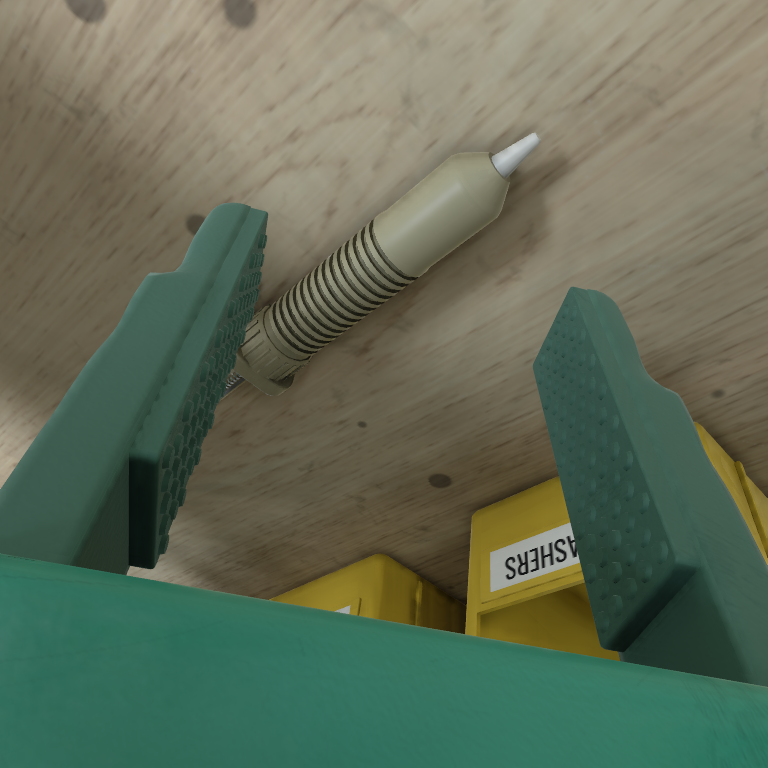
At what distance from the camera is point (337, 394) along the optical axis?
0.339 m

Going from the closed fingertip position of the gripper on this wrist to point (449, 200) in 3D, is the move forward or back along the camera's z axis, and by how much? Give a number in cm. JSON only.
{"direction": "forward", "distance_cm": 8.1}

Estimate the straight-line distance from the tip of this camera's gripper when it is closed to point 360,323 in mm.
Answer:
160

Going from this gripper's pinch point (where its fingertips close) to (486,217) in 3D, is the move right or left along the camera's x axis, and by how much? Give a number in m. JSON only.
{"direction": "right", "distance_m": 0.030}

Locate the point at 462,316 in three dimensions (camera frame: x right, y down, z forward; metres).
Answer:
(0.036, -0.031, 0.294)

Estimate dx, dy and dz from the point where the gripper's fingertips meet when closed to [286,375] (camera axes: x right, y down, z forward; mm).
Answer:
(-50, 20, 151)

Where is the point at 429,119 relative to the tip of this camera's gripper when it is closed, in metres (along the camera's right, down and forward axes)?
(0.010, -0.071, 0.089)

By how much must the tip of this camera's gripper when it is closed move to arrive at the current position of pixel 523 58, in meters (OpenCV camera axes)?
(0.040, -0.084, 0.071)

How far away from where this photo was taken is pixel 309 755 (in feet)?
0.133

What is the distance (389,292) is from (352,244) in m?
0.023

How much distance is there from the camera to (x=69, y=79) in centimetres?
23.7

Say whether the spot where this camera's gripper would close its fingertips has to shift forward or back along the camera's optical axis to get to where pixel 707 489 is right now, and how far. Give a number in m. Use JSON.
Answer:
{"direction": "back", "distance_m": 0.053}

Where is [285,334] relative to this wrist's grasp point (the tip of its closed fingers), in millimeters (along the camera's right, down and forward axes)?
(-48, 3, 133)

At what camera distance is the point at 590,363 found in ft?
0.381

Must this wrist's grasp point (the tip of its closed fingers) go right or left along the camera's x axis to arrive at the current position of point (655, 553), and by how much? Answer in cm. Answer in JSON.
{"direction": "right", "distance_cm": 2.9}

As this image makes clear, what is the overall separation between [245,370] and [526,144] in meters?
0.150

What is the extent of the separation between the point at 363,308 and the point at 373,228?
0.106 feet

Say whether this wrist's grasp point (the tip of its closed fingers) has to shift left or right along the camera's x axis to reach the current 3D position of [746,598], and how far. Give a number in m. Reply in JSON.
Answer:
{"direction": "right", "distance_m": 0.037}

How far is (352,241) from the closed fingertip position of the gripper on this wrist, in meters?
0.115

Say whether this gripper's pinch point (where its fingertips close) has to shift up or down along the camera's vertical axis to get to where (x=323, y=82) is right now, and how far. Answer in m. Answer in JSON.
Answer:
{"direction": "up", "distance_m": 0.082}
